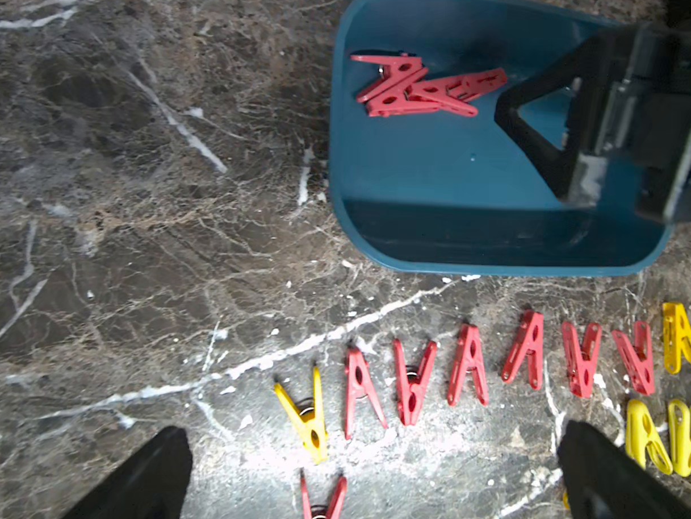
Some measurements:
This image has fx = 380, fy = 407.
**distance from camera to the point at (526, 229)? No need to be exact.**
Approx. 30 centimetres

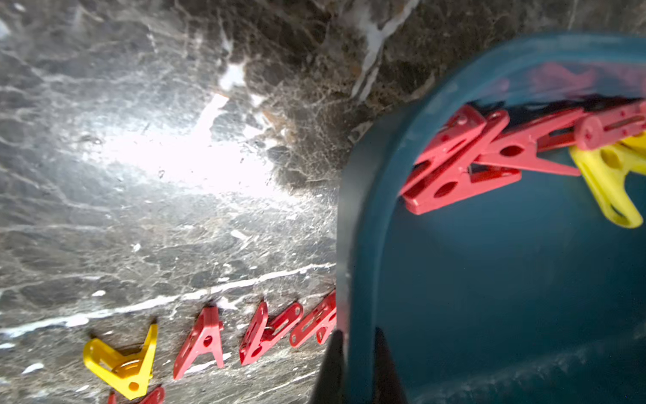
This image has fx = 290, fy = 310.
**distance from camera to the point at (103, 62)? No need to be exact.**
Approx. 9 centimetres

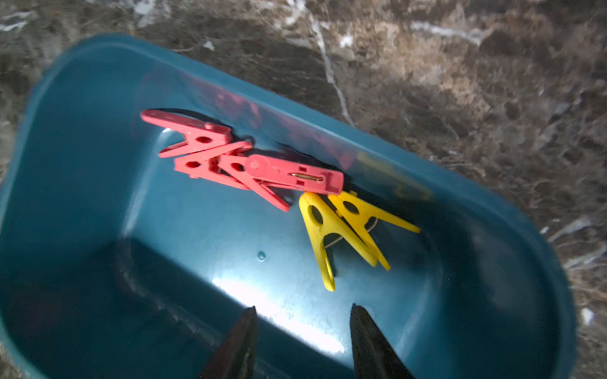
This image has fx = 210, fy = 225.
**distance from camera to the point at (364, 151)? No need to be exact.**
Approx. 8 centimetres

